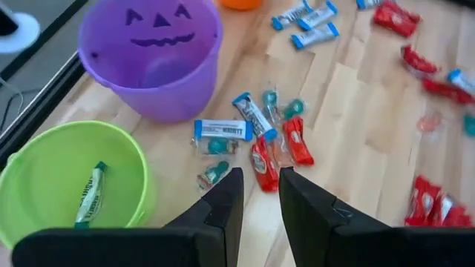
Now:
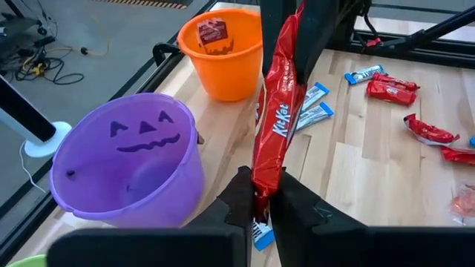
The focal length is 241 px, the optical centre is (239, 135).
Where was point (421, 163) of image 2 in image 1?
[404, 89]
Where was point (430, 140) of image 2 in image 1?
[416, 69]
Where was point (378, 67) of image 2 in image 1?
out of view
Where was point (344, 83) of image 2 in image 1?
[354, 6]
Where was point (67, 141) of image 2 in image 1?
[89, 20]
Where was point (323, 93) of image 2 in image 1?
[332, 13]
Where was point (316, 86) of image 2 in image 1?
[327, 4]
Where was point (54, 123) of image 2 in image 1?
[17, 14]
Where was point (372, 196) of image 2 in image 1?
[358, 111]
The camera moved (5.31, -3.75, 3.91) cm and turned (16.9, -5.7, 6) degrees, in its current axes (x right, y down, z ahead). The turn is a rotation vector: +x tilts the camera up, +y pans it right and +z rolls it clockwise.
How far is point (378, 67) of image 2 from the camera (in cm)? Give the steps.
Match in image 1: out of view, so can't triangulate
Depth ≈ 52.3 cm
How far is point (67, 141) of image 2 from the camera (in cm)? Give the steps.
Match in image 1: (89, 20)
Lens distortion: small
With the camera's turn undone = (89, 20) rotated by (-16.9, 5.7, -6) degrees = (124, 115)
Shift in x = 124 − 67 = 57 px
Pixels from centre = 124 − 239 = -115 px
Depth = (focal length × move right − pixels from centre × move ahead) ÷ shift = (241 × 5.31 − (-115) × 3.91) ÷ 57 = (1279.71 − (-449.65)) ÷ 57 = 1729.36 ÷ 57 = 30.3 cm
